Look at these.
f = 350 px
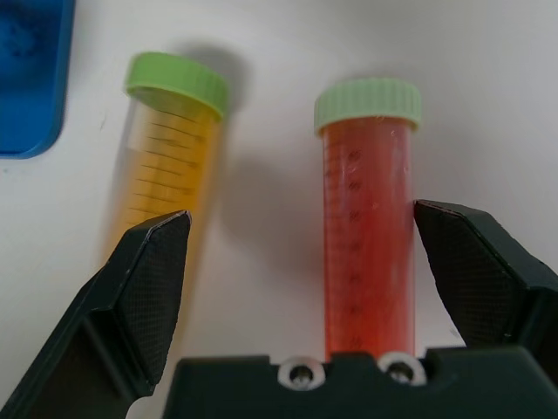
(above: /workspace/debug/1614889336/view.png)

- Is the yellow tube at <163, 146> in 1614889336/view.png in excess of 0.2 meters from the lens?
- no
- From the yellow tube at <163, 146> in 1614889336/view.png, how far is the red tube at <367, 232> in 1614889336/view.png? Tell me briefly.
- approx 0.072 meters
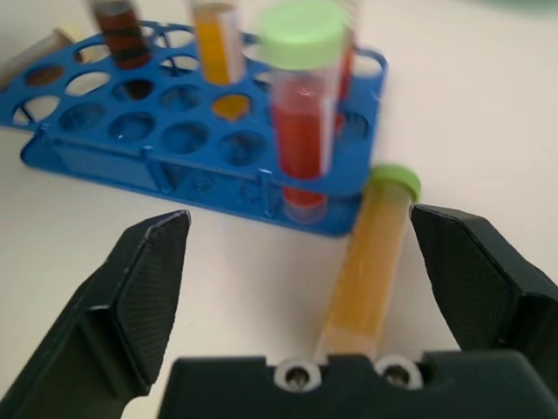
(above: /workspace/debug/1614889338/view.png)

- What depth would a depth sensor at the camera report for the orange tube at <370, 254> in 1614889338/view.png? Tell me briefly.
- I'd say 0.178 meters.
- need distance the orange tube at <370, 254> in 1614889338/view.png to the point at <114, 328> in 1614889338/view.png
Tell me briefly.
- Around 0.140 meters, point to point.
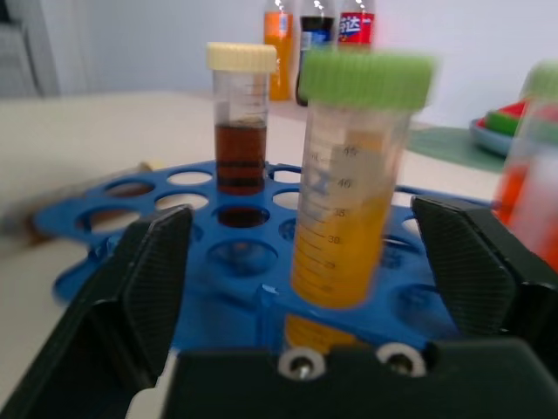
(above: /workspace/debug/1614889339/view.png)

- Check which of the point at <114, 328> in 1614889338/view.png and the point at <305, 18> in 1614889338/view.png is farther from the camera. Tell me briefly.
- The point at <305, 18> in 1614889338/view.png.
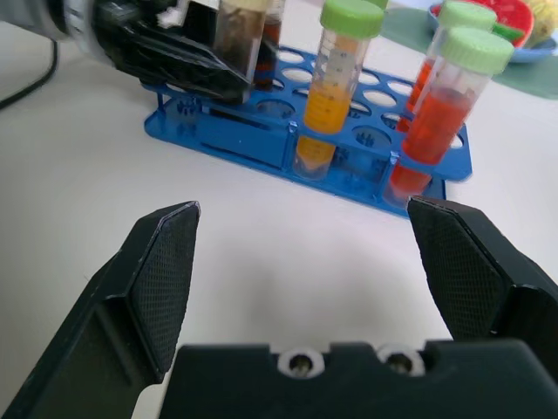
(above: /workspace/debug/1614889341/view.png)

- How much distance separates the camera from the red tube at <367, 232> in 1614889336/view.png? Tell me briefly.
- Roughly 0.098 meters.
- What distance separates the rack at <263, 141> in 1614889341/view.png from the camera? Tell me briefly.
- Depth: 0.239 meters.
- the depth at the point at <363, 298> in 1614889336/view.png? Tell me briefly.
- It's 0.091 meters away.
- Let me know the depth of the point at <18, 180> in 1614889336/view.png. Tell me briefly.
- 0.134 meters, roughly.
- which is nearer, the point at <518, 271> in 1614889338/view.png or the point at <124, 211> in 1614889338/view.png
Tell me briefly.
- Should be the point at <518, 271> in 1614889338/view.png.
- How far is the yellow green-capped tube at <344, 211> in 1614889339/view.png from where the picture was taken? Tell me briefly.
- It's 0.099 meters away.
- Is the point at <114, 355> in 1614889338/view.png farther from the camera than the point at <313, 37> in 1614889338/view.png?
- no
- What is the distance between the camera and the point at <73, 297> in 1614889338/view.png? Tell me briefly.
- 0.063 meters from the camera.
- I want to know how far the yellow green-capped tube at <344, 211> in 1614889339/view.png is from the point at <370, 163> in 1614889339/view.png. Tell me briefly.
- Close to 0.015 meters.
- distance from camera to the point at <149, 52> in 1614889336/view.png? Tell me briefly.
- Estimated at 0.109 meters.
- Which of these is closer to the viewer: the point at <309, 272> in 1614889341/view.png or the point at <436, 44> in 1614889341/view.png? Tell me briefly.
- That would be the point at <309, 272> in 1614889341/view.png.
